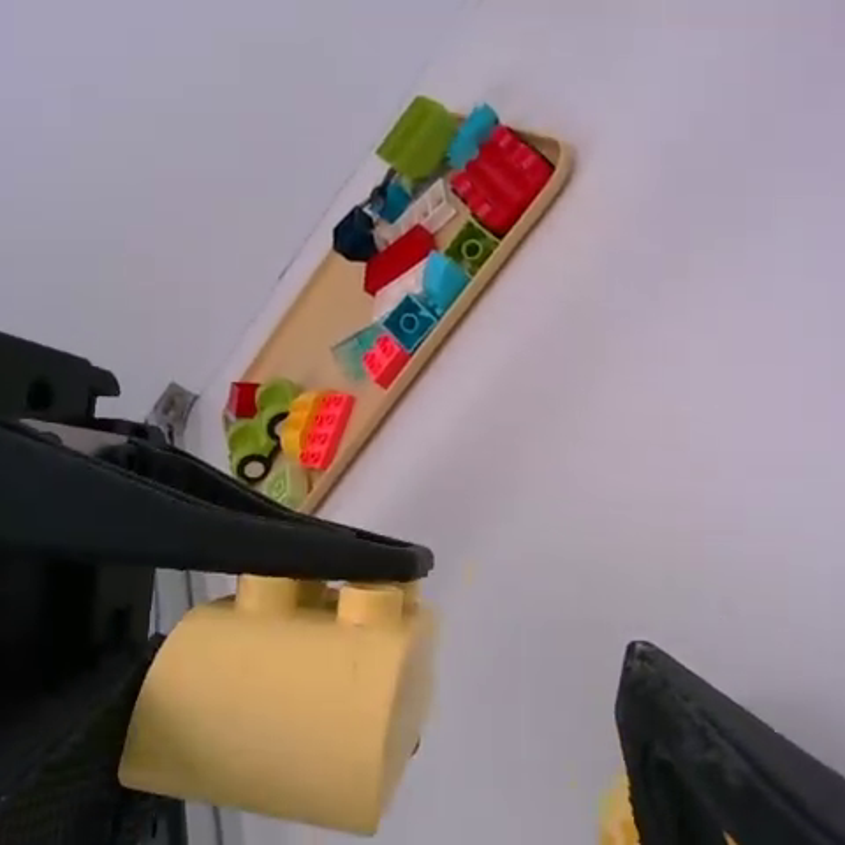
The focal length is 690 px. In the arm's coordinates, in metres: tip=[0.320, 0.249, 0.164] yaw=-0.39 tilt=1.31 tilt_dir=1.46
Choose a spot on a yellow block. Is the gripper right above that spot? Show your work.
Yellow block: at (279, 706)
Where the gripper would land: (387, 683)
Gap right in the image ≈ -0.003 m
Gap up in the image ≈ -0.006 m
Image right, in the arm's axes = (cos(yaw), sin(yaw)) = (cos(-0.39), sin(-0.39)) = (0.925, -0.380)
Image up, in the arm's axes = (-sin(yaw), cos(yaw)) = (0.380, 0.925)
Move = gap right * image right + gap up * image up = -0.003 * (0.925, -0.380) + (-0.006) * (0.380, 0.925) = (-0.005, -0.004) m
New position = tip + move = (0.320, 0.249) + (-0.005, -0.004) = (0.315, 0.245) m
Length of the move = sqrt((-0.005)^2 + (-0.004)^2) = 0.006 m
Lined up (within 0.02 m)? 0.006 < 0.02, so yes
